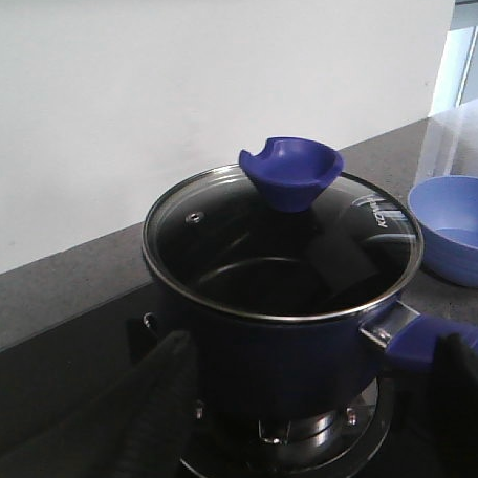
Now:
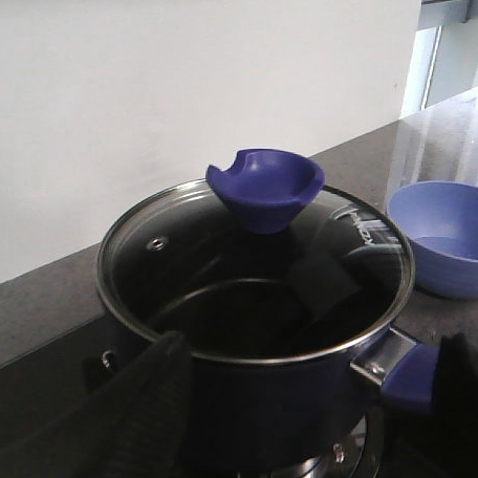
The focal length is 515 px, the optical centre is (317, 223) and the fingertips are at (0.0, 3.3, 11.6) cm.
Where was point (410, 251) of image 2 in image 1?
[420, 234]
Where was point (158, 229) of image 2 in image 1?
[196, 205]
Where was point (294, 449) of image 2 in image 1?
[309, 404]
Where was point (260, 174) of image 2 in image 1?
[286, 159]
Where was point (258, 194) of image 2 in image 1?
[284, 176]
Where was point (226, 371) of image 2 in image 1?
[249, 325]
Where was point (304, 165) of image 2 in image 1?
[326, 152]
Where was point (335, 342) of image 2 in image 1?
[346, 307]
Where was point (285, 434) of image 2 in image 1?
[301, 387]
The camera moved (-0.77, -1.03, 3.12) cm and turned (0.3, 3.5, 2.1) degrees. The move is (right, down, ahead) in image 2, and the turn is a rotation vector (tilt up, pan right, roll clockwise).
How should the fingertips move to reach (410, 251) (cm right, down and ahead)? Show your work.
Match in image 1: (420, 234)
Lens distortion: small
Corrected for the turn = (420, 234) rotated by (-0.3, -3.5, -2.1) degrees = (388, 233)
Shift in x = 388 - 410 = -22 px
Pixels from centre = 388 - 317 = 71 px
Depth = (focal length × move right - pixels from centre × move ahead) / shift = (515 × (-0.77) - 71 × 3.12) / (-22) = (-396.55 - 221.52) / (-22) = -618.07 / (-22) = 28.1 cm
Right of the camera = (x - centre x) × depth / focal length = (410 - 317) × 28.1 / 515 = 5.1 cm
Down from the camera = (y - centre y) × depth / focal length = (251 - 223) × 28.1 / 515 = 1.5 cm
From the fingertips = (right, down, depth) - fingertips = (5.1, 1.5, 28.1) - (0.0, 3.3, 11.6) = (5.1, -1.8, 16.5) cm
Between the fingers? no
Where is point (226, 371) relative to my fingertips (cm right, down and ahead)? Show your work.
Match in image 1: (249, 325)
Lens distortion: small
Corrected for the turn = (249, 325) rotated by (-0.3, -3.5, -2.1) degrees = (221, 332)
Shift in y = 332 - 371 = -39 px
Pixels from centre = 332 - 223 = 109 px
Depth = (focal length × move down - pixels from centre × move ahead) / shift = (515 × (-1.03) - 109 × 3.12) / (-39) = (-530.45 - 340.08) / (-39) = -870.53 / (-39) = 22.3 cm
Right of the camera = (x - centre x) × depth / focal length = (226 - 317) × 22.3 / 515 = -3.9 cm
Down from the camera = (y - centre y) × depth / focal length = (371 - 223) × 22.3 / 515 = 6.4 cm
From the fingertips = (right, down, depth) - fingertips = (-3.9, 6.4, 22.3) - (0.0, 3.3, 11.6) = (-3.9, 3.1, 10.7) cm
Between the fingers? no
